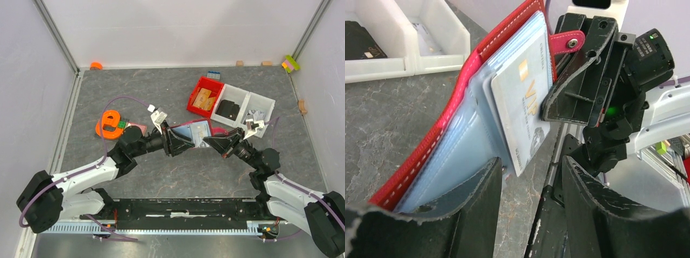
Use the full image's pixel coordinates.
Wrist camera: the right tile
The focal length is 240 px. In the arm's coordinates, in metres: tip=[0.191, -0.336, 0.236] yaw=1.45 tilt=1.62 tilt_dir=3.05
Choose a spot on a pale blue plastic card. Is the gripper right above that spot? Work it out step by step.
Pale blue plastic card: pixel (523, 104)
Spot straight below the gripper: (433, 253)
Error right in the image ≈ -0.018 m, ignoring height (the point only appears right of the landing spot because of the viewpoint)
Error up in the image ≈ 0.024 m
Image right, in the arm's axes = (cos(yaw), sin(yaw)) = (cos(1.45), sin(1.45)) = (0.121, 0.993)
Image up, in the arm's axes = (-sin(yaw), cos(yaw)) = (-0.993, 0.121)
Move = error right × image right + error up × image up = -0.018 × (0.121, 0.993) + 0.024 × (-0.993, 0.121) = (-0.026, -0.015) m
Target = tip + move = (0.191, -0.336) + (-0.026, -0.015) = (0.165, -0.351) m
Length of the move = √((-0.026)² + (-0.015)²) = 0.030 m
Lined up (within 0.02 m)? 0.030 ≥ 0.02, so no
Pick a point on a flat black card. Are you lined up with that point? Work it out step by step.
Flat black card: pixel (347, 38)
Spot straight below the gripper: (433, 253)
Error right in the image ≈ -0.216 m
Error up in the image ≈ 0.271 m
Image right, in the arm's axes = (cos(yaw), sin(yaw)) = (cos(1.45), sin(1.45)) = (0.121, 0.993)
Image up, in the arm's axes = (-sin(yaw), cos(yaw)) = (-0.993, 0.121)
Move = error right × image right + error up × image up = -0.216 × (0.121, 0.993) + 0.271 × (-0.993, 0.121) = (-0.295, -0.182) m
Target = tip + move = (0.191, -0.336) + (-0.295, -0.182) = (-0.104, -0.518) m
Length of the move = √((-0.295)² + (-0.182)²) = 0.347 m
Lined up (within 0.02 m)? 0.347 ≥ 0.02, so no
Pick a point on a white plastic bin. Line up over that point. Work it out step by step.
White plastic bin: pixel (369, 68)
Spot straight below the gripper: (433, 253)
Error right in the image ≈ -0.160 m
Error up in the image ≈ 0.205 m
Image right, in the arm's axes = (cos(yaw), sin(yaw)) = (cos(1.45), sin(1.45)) = (0.121, 0.993)
Image up, in the arm's axes = (-sin(yaw), cos(yaw)) = (-0.993, 0.121)
Move = error right × image right + error up × image up = -0.160 × (0.121, 0.993) + 0.205 × (-0.993, 0.121) = (-0.223, -0.134) m
Target = tip + move = (0.191, -0.336) + (-0.223, -0.134) = (-0.032, -0.470) m
Length of the move = √((-0.223)² + (-0.134)²) = 0.260 m
Lined up before the move (within 0.02 m)? 0.260 ≥ 0.02, so no
